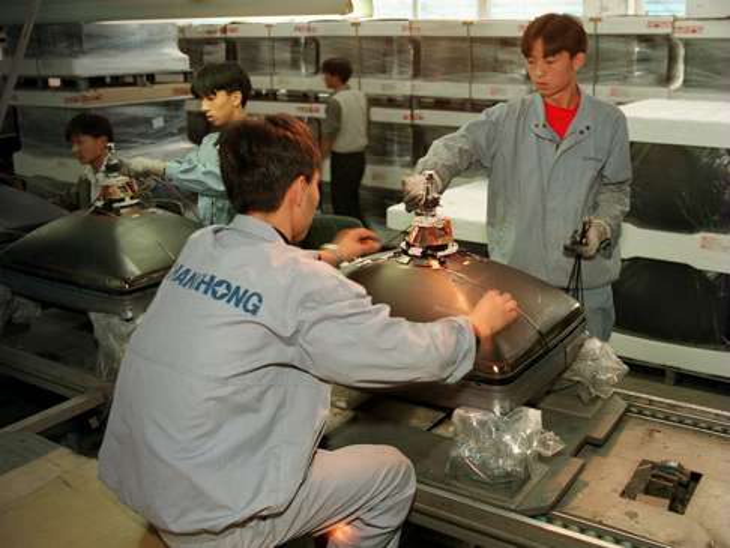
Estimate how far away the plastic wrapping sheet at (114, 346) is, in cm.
277.3
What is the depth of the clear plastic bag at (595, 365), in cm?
236.7
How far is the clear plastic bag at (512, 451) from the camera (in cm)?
194.3
